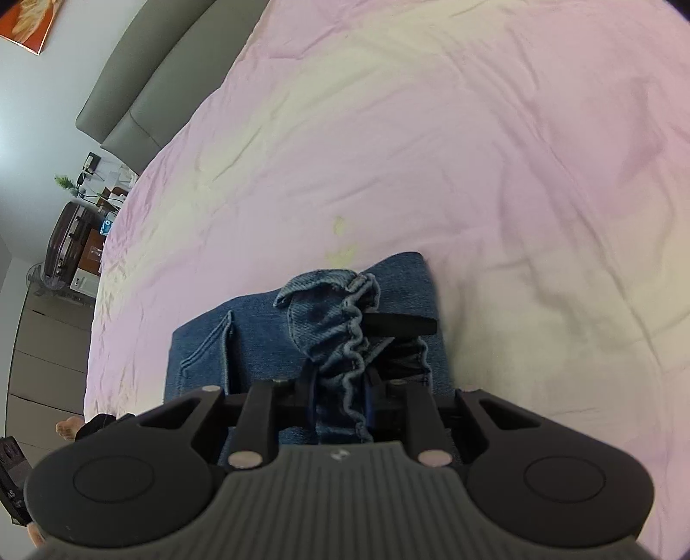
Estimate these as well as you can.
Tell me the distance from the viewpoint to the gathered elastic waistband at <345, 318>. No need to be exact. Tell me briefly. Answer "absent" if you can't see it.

The gathered elastic waistband at <345, 318> is at a depth of 0.14 meters.

